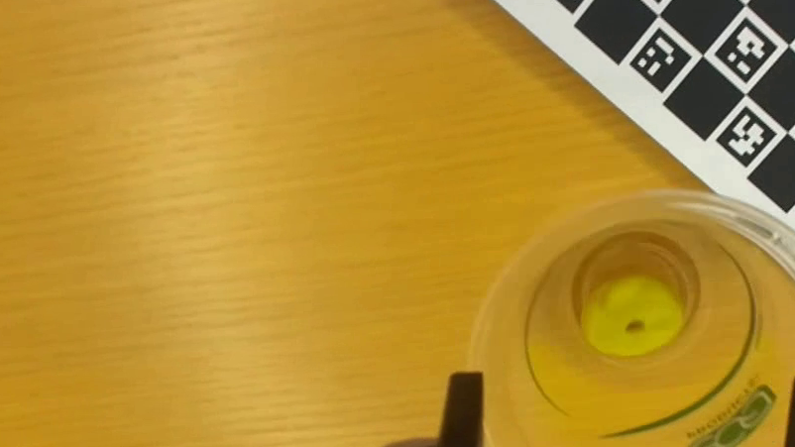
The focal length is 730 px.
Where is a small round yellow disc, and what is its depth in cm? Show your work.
Pixel: (632, 312)
Endpoints: (581, 324), (683, 307)
Size in the image = √((683 - 581)² + (324 - 307)²) = 103 px
Physical size ≈ 4.0 cm
Distance = focal length · physical size / size in the image = 730 · 4.0 / 103 = 28.3 cm
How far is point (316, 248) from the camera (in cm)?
29.3
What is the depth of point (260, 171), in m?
0.287
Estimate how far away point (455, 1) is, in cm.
26.2
